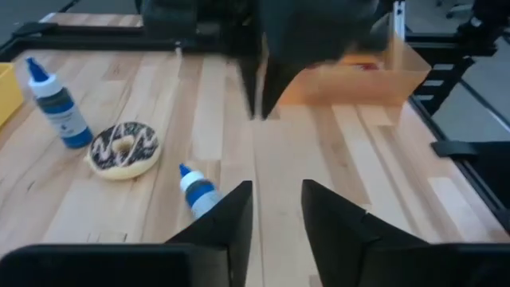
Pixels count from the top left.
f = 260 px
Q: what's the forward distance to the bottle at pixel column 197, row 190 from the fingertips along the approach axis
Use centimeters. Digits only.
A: 13.8
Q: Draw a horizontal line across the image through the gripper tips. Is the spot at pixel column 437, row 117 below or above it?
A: Above.
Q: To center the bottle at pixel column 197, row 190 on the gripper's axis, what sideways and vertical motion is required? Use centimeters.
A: left by 7.2, down by 7.8
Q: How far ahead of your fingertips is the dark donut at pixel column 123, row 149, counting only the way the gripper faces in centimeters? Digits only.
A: 19.5
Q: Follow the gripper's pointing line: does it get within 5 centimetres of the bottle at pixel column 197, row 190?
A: Nope.
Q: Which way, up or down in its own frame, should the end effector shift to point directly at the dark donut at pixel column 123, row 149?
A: down
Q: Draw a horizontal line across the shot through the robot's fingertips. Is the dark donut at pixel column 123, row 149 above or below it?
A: Above.
